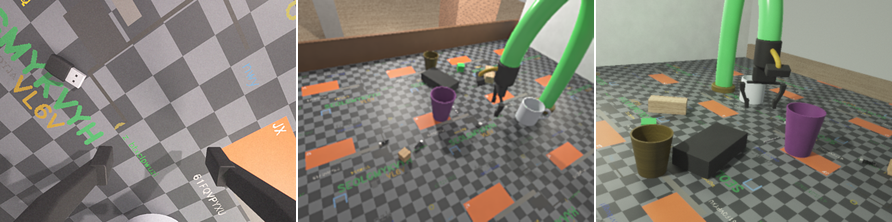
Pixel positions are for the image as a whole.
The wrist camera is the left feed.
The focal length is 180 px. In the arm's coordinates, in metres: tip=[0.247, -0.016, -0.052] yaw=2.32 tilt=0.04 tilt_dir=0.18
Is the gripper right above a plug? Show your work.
Plug: pixel (64, 70)
Where the gripper would land: (158, 138)
Gap right in the picture: about -0.076 m
Gap up in the picture: about 0.064 m
Picture right, in the arm's axes = (cos(yaw), sin(yaw)) = (cos(2.32), sin(2.32)) = (-0.681, 0.732)
Picture up, in the arm's axes = (-sin(yaw), cos(yaw)) = (-0.732, -0.681)
Move = gap right * picture right + gap up * picture up = -0.076 * (-0.681, 0.732) + 0.064 * (-0.732, -0.681) = (0.005, -0.099) m
Target = tip + move = (0.247, -0.016) + (0.005, -0.099) = (0.252, -0.115) m
Length of the move = sqrt(0.005^2 + (-0.099)^2) = 0.099 m
Lined up (within 0.02 m)? 0.099 >= 0.02, so no
